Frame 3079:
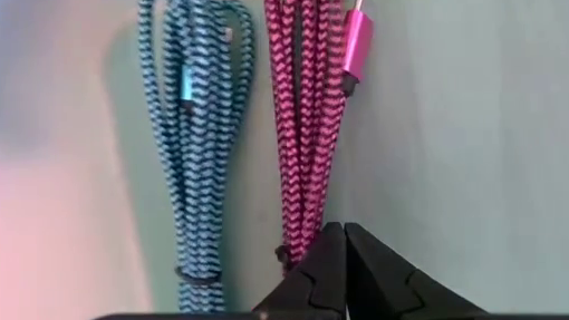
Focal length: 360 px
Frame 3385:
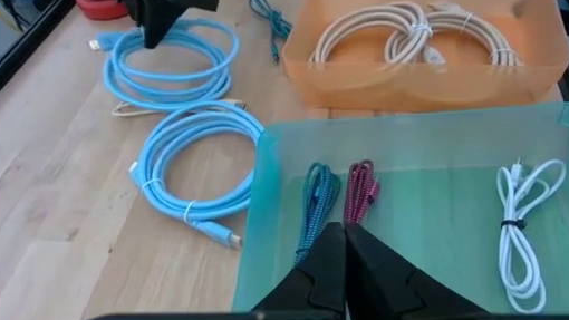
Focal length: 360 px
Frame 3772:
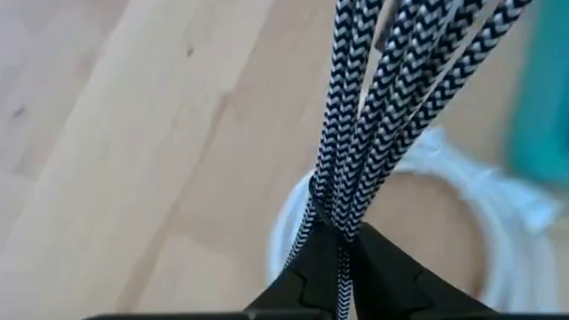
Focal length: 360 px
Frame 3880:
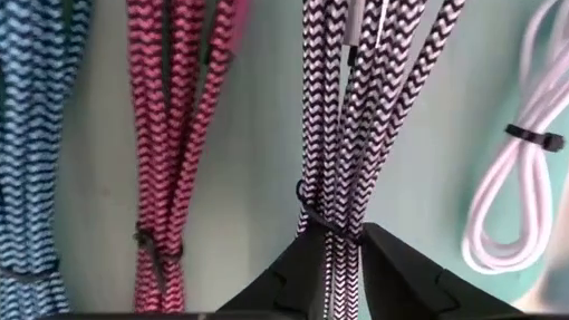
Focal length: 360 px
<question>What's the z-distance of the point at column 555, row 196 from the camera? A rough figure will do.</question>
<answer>16 cm</answer>
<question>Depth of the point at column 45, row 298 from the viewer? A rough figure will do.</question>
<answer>10 cm</answer>
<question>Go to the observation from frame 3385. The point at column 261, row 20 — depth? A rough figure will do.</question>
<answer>54 cm</answer>
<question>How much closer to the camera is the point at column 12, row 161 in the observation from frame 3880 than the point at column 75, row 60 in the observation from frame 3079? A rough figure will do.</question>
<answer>4 cm</answer>
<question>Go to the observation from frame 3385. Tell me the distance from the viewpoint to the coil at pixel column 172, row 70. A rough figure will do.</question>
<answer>51 cm</answer>
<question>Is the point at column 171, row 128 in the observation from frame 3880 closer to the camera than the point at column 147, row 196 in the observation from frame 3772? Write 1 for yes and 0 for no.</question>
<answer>1</answer>
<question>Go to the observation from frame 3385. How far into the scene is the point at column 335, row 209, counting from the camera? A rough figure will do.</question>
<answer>33 cm</answer>
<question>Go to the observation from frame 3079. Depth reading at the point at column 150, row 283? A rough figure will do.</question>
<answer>12 cm</answer>
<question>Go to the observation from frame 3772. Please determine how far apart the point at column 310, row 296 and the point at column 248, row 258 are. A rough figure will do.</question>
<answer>16 cm</answer>
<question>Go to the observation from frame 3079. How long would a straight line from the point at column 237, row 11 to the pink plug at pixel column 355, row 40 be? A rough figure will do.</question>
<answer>4 cm</answer>
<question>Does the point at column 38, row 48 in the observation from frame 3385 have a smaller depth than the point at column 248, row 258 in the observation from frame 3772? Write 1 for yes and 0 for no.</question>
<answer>0</answer>
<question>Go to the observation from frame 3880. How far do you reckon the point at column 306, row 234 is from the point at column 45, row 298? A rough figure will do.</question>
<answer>8 cm</answer>
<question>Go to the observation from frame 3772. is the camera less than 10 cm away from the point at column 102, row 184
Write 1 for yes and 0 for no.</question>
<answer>0</answer>
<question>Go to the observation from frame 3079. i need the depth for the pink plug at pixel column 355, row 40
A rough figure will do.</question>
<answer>10 cm</answer>
